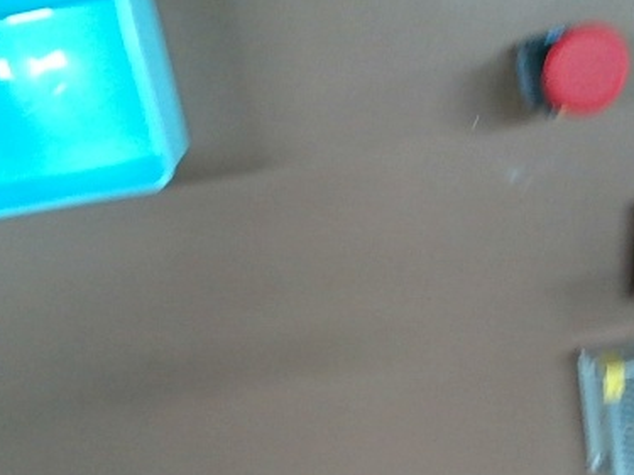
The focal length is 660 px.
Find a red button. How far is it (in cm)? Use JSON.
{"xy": [585, 71], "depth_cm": 30.1}
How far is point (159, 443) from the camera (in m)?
0.472
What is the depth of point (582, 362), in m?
0.428
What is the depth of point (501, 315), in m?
0.427
